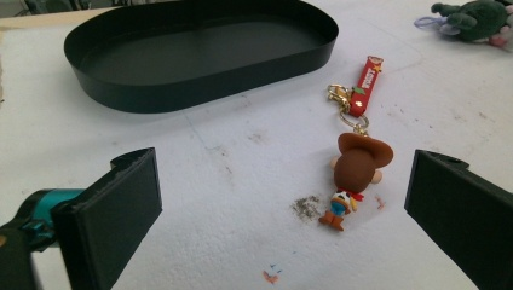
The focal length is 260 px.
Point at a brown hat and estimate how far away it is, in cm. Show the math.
Pixel: (351, 140)
Edges: (338, 138), (391, 159)
Size in the image = √((391 − 338)² + (159 − 138)²) = 57 px
Real size ≈ 4.0 cm
Distance = focal length × real size ÷ size in the image = 260 × 4.0 ÷ 57 = 18.2 cm
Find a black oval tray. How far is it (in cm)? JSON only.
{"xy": [165, 57], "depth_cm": 28.4}
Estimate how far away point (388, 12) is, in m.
0.46
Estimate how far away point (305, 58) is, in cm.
27.7
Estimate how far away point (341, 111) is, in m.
0.26
